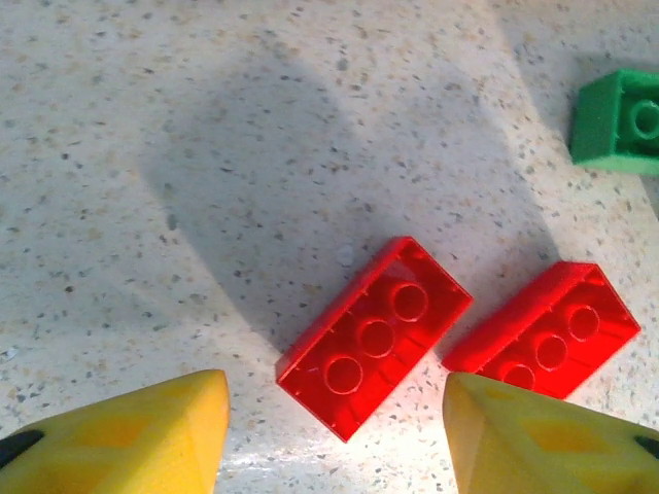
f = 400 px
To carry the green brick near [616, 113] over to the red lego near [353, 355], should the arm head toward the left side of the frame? yes
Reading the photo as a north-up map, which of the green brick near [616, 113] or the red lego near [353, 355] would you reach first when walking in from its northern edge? the green brick
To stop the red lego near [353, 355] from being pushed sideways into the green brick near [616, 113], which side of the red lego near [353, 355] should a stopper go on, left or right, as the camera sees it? right
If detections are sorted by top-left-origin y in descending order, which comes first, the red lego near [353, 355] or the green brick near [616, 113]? the red lego
